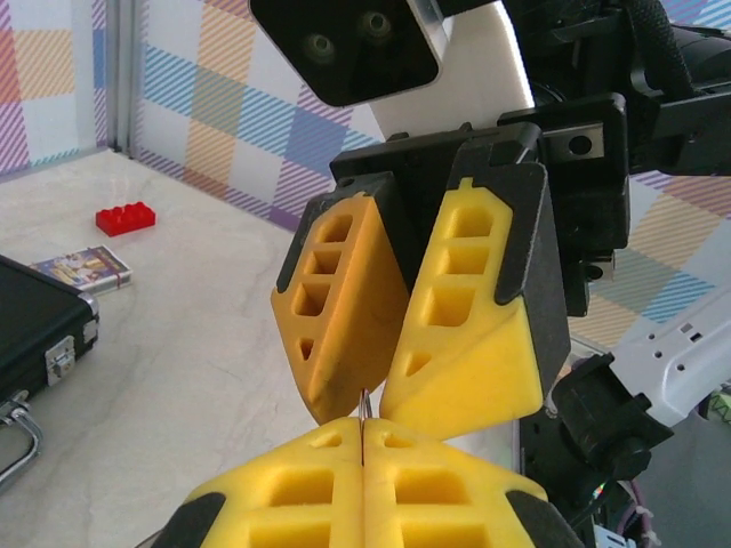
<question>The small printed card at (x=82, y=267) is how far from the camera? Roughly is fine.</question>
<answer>47 cm</answer>
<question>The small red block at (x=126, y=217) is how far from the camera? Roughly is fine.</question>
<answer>57 cm</answer>
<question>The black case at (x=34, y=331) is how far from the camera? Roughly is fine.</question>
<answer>34 cm</answer>
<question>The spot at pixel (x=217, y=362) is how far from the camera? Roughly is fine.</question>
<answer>46 cm</answer>
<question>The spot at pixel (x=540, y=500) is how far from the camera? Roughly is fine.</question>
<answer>6 cm</answer>
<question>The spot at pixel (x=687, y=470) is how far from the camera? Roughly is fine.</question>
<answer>54 cm</answer>
